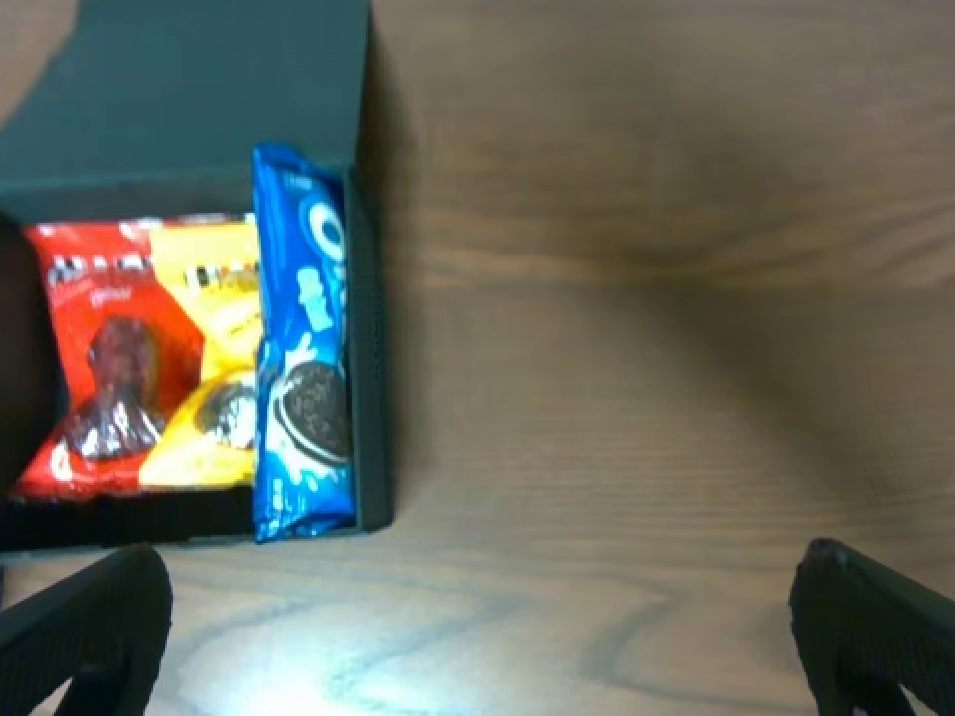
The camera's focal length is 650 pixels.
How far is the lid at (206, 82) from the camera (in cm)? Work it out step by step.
Actual size ~ 19.6 cm
Edges: (22, 101), (363, 67)
Apparent size = sqrt((363 - 22)**2 + (101 - 67)**2) = 343 px
Distance = focal length * actual size / apparent size = 650 * 19.6 / 343 = 37.1 cm
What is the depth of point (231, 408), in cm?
32.1
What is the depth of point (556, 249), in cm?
39.6
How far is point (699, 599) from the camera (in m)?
0.351
